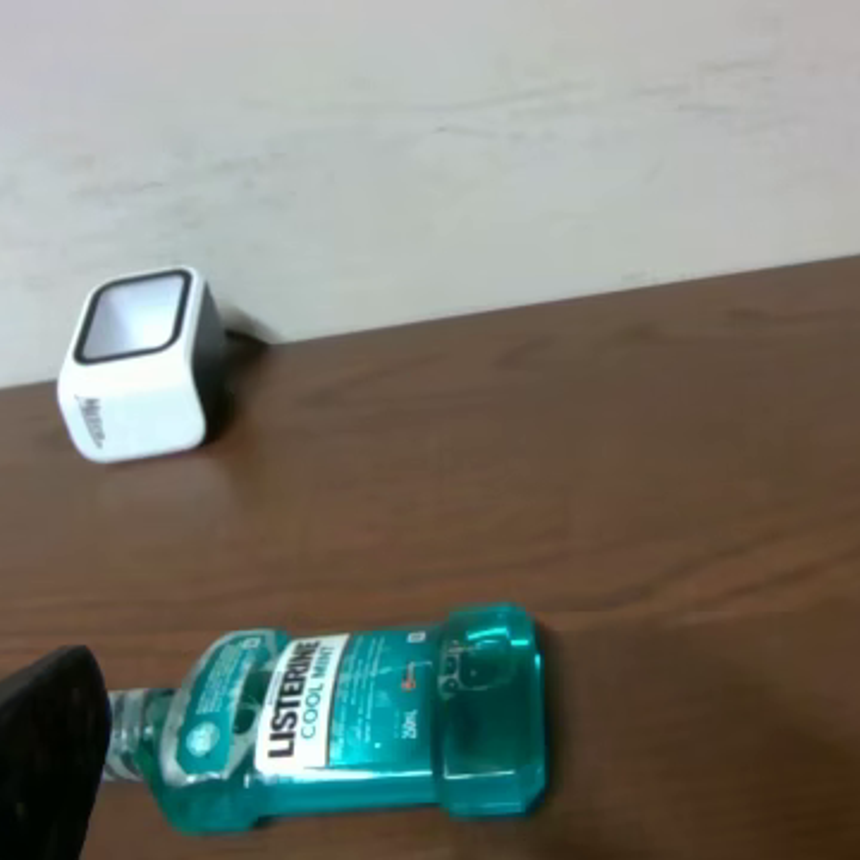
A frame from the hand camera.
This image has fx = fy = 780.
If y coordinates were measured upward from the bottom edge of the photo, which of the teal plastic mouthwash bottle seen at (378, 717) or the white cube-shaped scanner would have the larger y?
The white cube-shaped scanner.
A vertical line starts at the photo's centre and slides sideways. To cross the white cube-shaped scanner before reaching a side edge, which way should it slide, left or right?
Left.
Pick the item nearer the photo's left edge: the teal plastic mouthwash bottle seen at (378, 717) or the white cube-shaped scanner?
The white cube-shaped scanner.
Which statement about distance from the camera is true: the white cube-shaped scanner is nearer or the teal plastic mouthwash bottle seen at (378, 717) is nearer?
The teal plastic mouthwash bottle is nearer.
